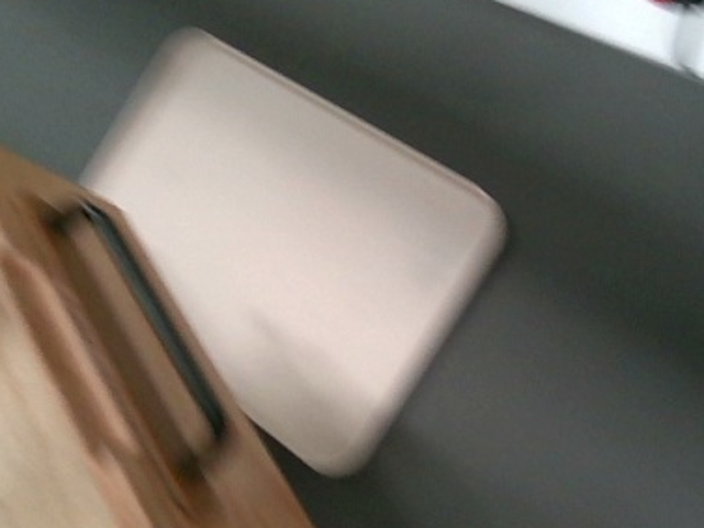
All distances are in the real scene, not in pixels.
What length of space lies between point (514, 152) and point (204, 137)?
29.7 centimetres

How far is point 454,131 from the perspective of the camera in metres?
0.620

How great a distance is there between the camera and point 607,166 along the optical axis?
0.566 metres

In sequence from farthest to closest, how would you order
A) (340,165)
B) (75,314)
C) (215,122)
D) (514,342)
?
(215,122) > (340,165) > (514,342) > (75,314)

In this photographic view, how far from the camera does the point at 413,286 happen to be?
1.976 feet

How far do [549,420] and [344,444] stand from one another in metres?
0.171

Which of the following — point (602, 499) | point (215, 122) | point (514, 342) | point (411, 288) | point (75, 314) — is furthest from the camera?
point (215, 122)

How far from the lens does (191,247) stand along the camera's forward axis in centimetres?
68.6

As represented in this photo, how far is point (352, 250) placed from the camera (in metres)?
0.629

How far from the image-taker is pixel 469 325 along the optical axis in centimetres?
57.9

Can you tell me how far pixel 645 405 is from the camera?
1.701 feet

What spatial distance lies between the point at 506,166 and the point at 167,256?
0.325 meters

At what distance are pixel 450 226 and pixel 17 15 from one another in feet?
1.813

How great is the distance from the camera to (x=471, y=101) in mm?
620

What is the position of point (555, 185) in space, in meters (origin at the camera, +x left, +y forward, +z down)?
(-0.166, 0.578, -0.064)

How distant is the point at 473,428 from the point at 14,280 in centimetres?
38.2

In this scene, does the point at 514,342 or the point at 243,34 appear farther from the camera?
the point at 243,34

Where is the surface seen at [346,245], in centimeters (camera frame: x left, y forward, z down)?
(0.4, 63.2, -1.6)

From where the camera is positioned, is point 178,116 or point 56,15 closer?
point 178,116

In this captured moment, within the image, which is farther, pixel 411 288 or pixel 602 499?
pixel 411 288

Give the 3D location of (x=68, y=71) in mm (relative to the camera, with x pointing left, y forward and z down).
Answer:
(294, 786, -199)

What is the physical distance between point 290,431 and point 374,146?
0.850ft

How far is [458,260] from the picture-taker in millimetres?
594
